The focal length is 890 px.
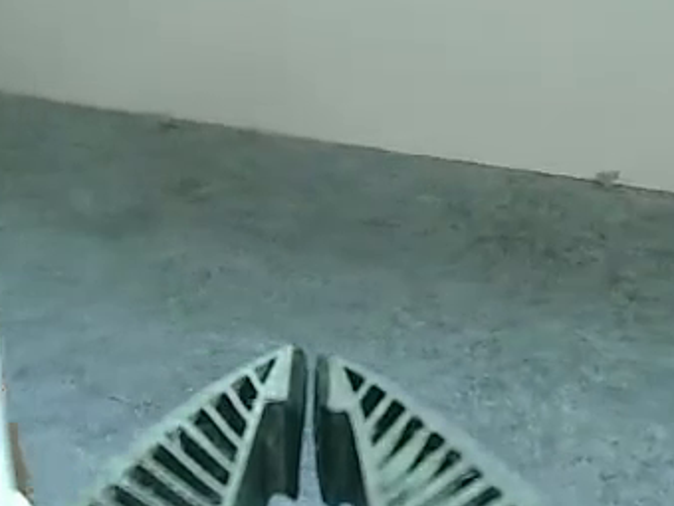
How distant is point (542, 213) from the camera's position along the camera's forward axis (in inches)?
18.65

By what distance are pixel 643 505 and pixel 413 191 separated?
210mm

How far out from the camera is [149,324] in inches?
16.49

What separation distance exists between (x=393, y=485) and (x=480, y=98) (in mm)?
404

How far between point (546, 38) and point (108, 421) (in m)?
0.279

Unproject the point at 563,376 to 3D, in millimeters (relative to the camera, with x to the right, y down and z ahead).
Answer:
(99, 54, 390)

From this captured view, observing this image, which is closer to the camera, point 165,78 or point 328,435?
point 328,435

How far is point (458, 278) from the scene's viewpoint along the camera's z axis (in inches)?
17.25

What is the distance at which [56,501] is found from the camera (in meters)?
0.349

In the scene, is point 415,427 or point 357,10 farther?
point 357,10

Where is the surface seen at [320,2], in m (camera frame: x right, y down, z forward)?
(-0.009, -0.134, 0.472)

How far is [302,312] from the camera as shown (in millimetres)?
423

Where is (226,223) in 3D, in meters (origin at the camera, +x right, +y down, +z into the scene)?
(-0.058, -0.016, 0.473)

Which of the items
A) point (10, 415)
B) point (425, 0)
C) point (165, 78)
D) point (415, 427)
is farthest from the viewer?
point (165, 78)

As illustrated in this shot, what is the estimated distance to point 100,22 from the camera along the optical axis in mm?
521

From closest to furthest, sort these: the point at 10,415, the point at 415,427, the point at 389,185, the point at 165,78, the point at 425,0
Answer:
the point at 415,427 < the point at 10,415 < the point at 425,0 < the point at 389,185 < the point at 165,78

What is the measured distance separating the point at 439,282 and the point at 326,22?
15.7cm

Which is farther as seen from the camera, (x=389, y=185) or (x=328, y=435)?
(x=389, y=185)

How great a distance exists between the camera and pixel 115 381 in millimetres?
394

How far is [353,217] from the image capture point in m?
0.475

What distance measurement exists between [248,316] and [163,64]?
18.7 cm

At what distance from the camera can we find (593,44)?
444 millimetres

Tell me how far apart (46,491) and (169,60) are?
0.267m
